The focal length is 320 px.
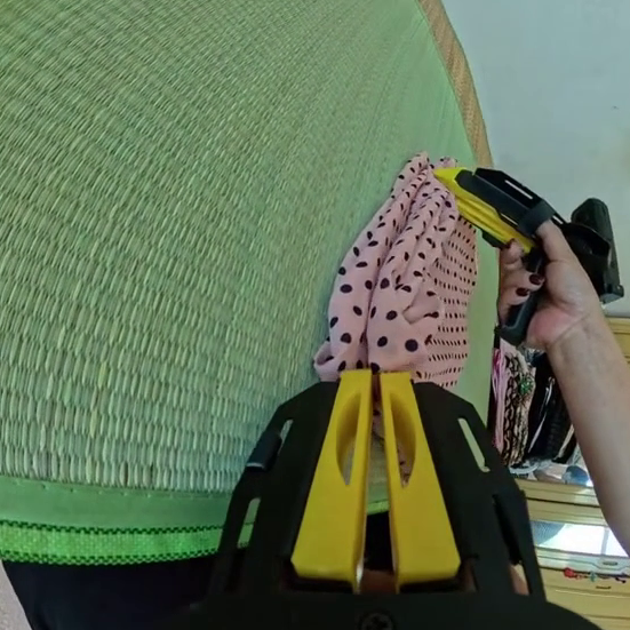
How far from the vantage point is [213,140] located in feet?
0.617

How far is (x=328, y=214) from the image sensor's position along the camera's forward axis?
28.9 centimetres

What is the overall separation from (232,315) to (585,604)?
2757 mm

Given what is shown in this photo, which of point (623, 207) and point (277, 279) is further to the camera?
point (623, 207)

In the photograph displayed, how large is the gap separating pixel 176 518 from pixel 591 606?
2.751 meters

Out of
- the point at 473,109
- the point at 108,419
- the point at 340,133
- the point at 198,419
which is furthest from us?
the point at 473,109

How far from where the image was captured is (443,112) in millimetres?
629

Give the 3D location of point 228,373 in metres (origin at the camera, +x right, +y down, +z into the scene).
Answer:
(-0.053, 0.033, 0.191)

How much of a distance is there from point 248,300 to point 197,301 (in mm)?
39

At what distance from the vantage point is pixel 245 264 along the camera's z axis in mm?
210

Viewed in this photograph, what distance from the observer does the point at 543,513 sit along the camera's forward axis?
5.117ft

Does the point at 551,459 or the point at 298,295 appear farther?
the point at 551,459

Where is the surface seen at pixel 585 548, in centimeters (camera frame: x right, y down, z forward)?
(182.0, 152.0, 126.6)

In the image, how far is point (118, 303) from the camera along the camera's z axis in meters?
0.141

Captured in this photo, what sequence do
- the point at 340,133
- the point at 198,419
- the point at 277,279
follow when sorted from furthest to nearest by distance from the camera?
the point at 340,133 → the point at 277,279 → the point at 198,419

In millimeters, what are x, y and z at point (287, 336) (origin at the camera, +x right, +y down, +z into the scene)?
(-20, 15, 239)

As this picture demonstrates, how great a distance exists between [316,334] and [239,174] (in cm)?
13.5

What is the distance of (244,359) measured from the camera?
0.203 meters

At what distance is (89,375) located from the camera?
12.7 centimetres

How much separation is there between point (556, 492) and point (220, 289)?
2511 mm

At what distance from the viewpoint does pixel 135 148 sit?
147 millimetres

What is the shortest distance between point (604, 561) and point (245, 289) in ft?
8.867

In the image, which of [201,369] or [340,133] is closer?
[201,369]
